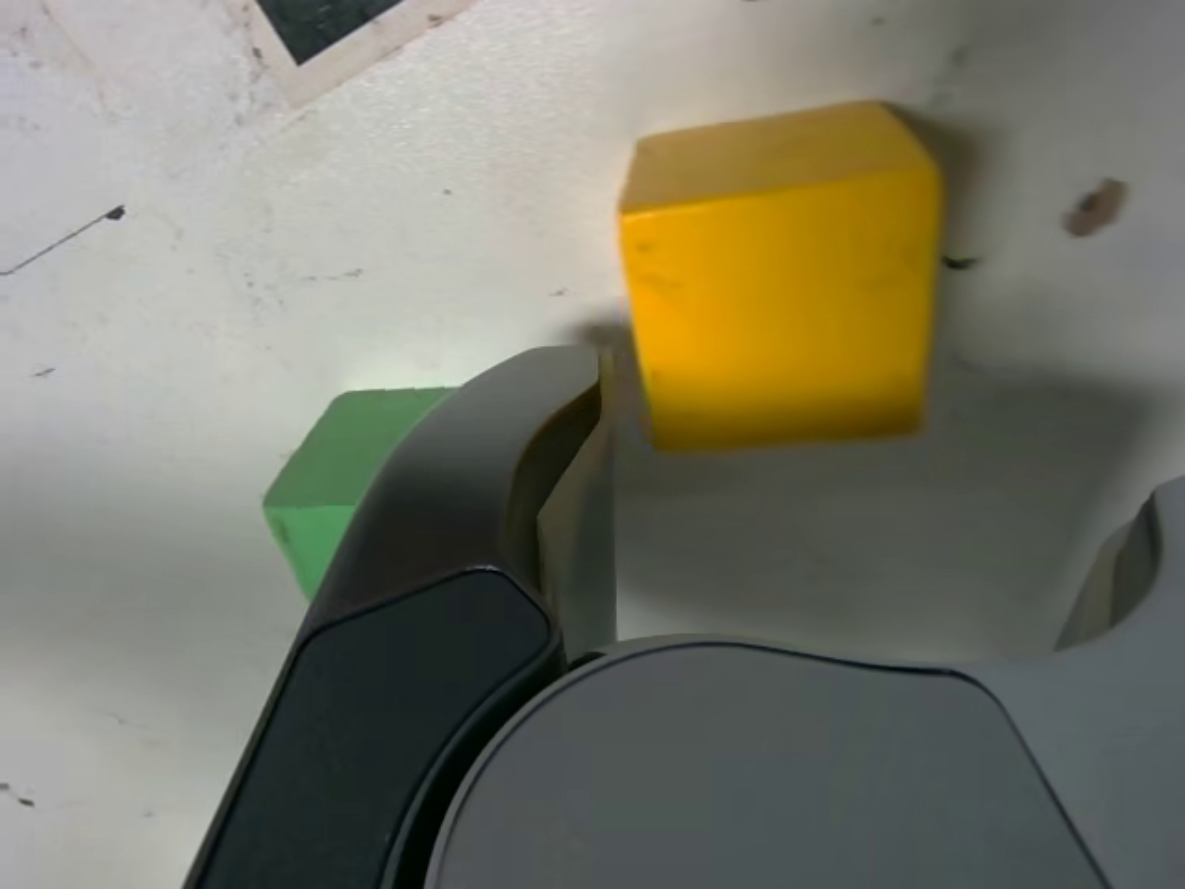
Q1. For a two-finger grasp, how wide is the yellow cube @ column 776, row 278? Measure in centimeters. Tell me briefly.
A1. A gripper closing on the yellow cube @ column 776, row 278 needs an opening of about 4.2cm.

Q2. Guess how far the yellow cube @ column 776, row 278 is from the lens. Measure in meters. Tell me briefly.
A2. In camera coordinates, the yellow cube @ column 776, row 278 has a depth of 0.100m.

